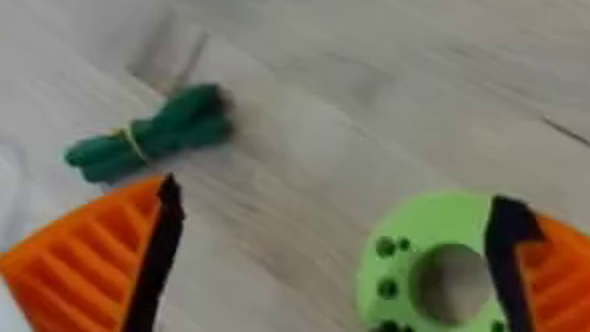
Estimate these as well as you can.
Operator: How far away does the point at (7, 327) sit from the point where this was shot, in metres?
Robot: roughly 0.166 metres
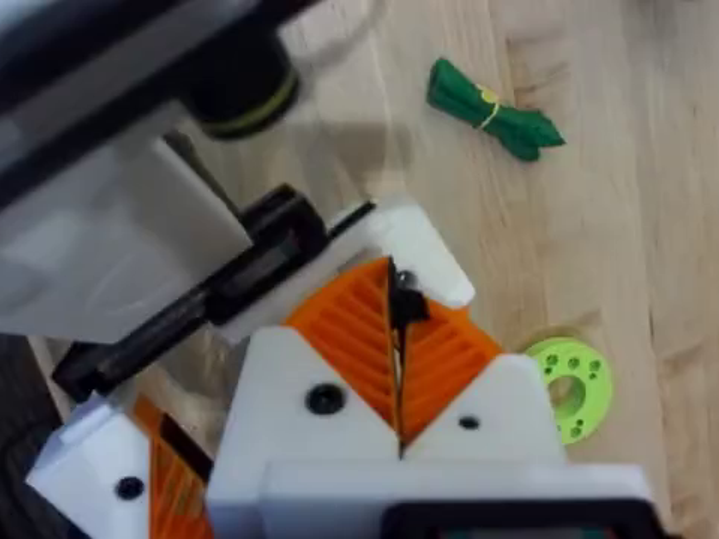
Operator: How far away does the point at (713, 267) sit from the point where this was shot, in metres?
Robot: roughly 0.443 metres
